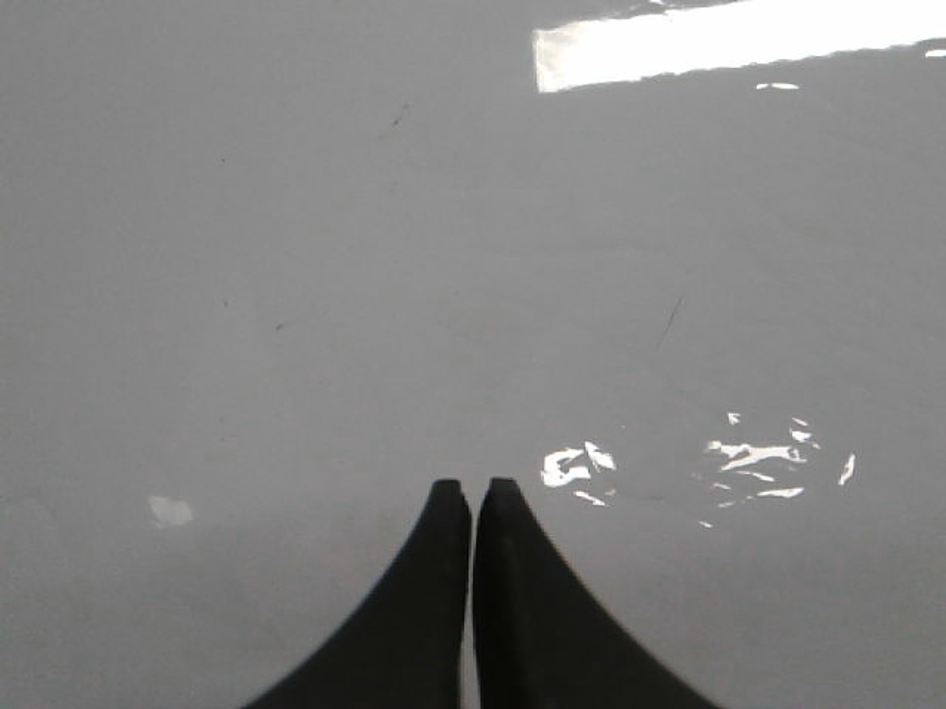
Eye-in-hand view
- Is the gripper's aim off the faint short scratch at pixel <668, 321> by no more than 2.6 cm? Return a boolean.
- false
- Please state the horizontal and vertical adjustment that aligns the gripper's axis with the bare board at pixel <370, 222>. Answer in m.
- 0.029 m left / 0.025 m up.
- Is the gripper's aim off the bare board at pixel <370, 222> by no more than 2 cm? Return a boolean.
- false
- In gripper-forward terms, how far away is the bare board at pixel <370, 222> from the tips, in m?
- 0.114 m forward.
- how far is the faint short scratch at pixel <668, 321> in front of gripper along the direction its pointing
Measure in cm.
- Approximately 9.3 cm.
